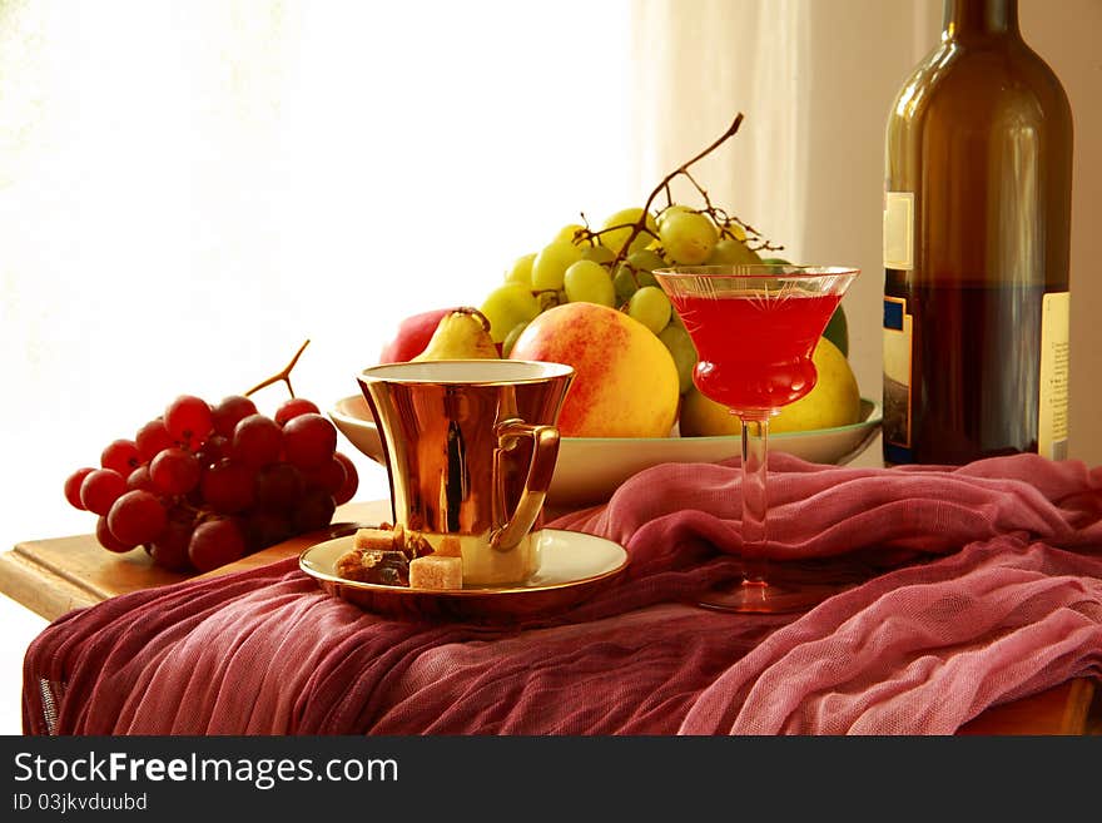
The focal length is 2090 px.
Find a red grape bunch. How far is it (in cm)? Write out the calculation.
Pixel: (216, 482)
Edges: (73, 505), (348, 460)
Apparent size = √((348 - 73)² + (505 - 460)²) = 279 px
Physical size ≈ 12.0 cm
Distance from the camera = focal length × physical size / apparent size = 2090 × 12.0 / 279 = 89.9 cm
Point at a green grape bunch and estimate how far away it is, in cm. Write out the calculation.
Pixel: (628, 264)
Edges: (485, 315), (748, 224)
Apparent size = √((748 - 485)² + (315 - 224)²) = 278 px
Physical size ≈ 13.4 cm
Distance from the camera = focal length × physical size / apparent size = 2090 × 13.4 / 278 = 100.7 cm
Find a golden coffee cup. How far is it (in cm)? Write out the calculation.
Pixel: (470, 455)
Edges: (442, 360), (510, 583)
Apparent size = √((510 - 442)² + (583 - 360)²) = 233 px
Physical size ≈ 8.3 cm
Distance from the camera = focal length × physical size / apparent size = 2090 × 8.3 / 233 = 74.5 cm
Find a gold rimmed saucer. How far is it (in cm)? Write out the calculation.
Pixel: (514, 601)
Edges: (323, 589), (626, 564)
Apparent size = √((626 - 323)² + (589 - 564)²) = 304 px
Physical size ≈ 10.8 cm
Distance from the camera = focal length × physical size / apparent size = 2090 × 10.8 / 304 = 74.2 cm
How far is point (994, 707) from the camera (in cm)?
67.3
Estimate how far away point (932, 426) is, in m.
0.903
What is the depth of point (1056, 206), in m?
0.898
